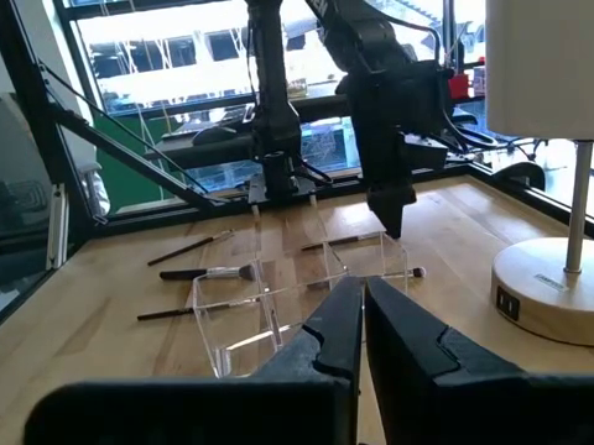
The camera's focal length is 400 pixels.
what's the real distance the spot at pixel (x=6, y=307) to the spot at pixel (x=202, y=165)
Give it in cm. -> About 70.0 cm.
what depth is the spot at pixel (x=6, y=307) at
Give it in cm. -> The spot at pixel (x=6, y=307) sits about 54.9 cm away.
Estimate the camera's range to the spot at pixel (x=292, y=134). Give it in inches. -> Estimated at 27.4 in.
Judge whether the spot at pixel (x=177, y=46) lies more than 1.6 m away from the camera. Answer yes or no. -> Yes
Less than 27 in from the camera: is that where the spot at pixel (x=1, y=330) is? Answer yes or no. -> Yes
